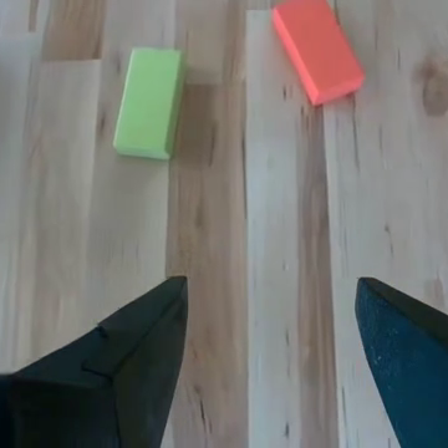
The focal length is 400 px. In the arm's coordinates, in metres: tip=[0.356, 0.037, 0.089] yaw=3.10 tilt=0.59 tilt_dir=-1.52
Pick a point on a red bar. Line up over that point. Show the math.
Red bar: pixel (317, 65)
Going straight down, the gripper lands at: (274, 311)
Offset right in the image ~ 0.027 m
Offset up in the image ~ 0.131 m
Image right, in the arm's axes = (cos(yaw), sin(yaw)) = (cos(3.10), sin(3.10)) = (-0.999, 0.042)
Image up, in the arm's axes = (-sin(yaw), cos(yaw)) = (-0.042, -0.999)
Move = offset right * image right + offset up * image up = 0.027 * (-0.999, 0.042) + 0.131 * (-0.042, -0.999) = (-0.032, -0.130) m
New position = tip + move = (0.356, 0.037) + (-0.032, -0.130) = (0.324, -0.093) m
Distance to move = sqrt((-0.032)**2 + (-0.130)**2) = 0.134 m
Already lined up (within 0.02 m)? 0.134 >= 0.02, so no
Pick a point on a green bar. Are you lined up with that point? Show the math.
Green bar: pixel (147, 85)
Going straight down, the gripper lands at: (274, 311)
Offset right in the image ~ -0.067 m
Offset up in the image ~ 0.122 m
Image right, in the arm's axes = (cos(yaw), sin(yaw)) = (cos(3.10), sin(3.10)) = (-0.999, 0.042)
Image up, in the arm's axes = (-sin(yaw), cos(yaw)) = (-0.042, -0.999)
Move = offset right * image right + offset up * image up = -0.067 * (-0.999, 0.042) + 0.122 * (-0.042, -0.999) = (0.062, -0.125) m
New position = tip + move = (0.356, 0.037) + (0.062, -0.125) = (0.418, -0.088) m
Distance to move = sqrt(0.062**2 + (-0.125)**2) = 0.140 m
Lined up (within 0.02 m)? 0.140 >= 0.02, so no
